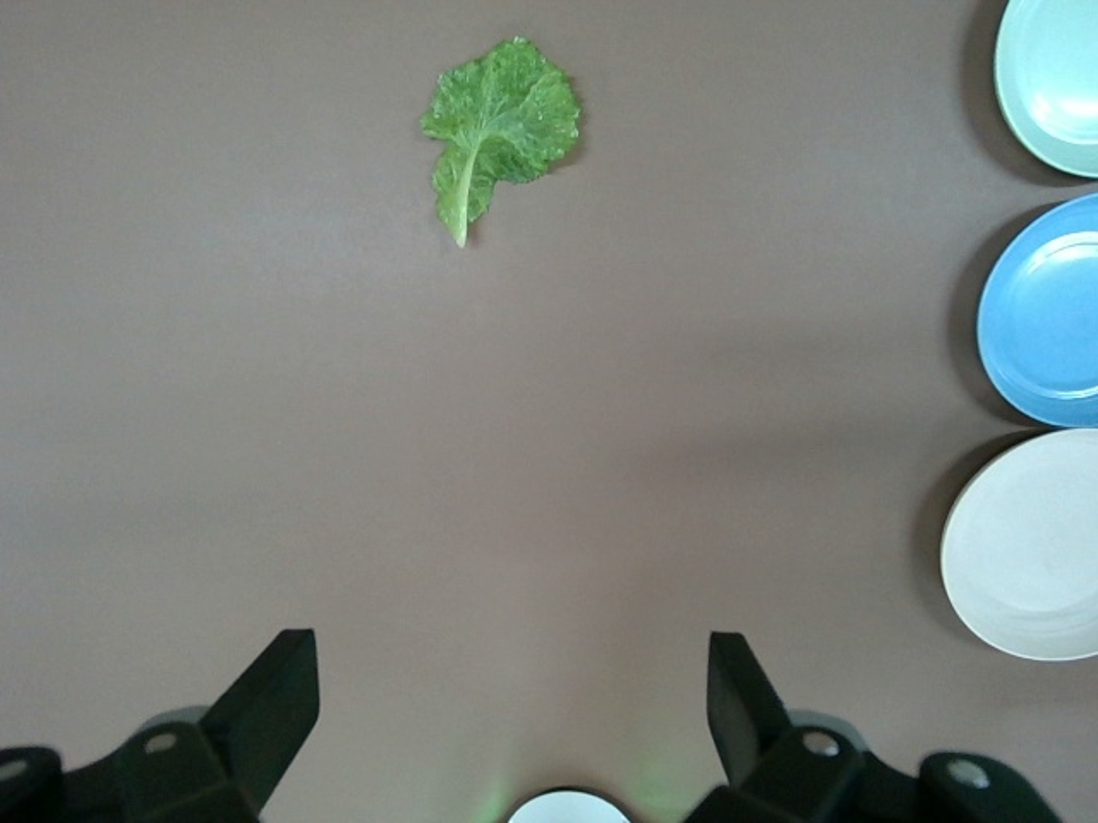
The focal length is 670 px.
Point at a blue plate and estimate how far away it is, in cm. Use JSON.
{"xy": [1038, 304], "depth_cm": 56.8}
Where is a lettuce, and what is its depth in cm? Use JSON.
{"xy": [505, 110], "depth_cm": 54.9}
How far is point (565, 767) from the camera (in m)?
0.696
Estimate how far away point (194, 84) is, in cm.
57.0
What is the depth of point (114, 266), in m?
0.606
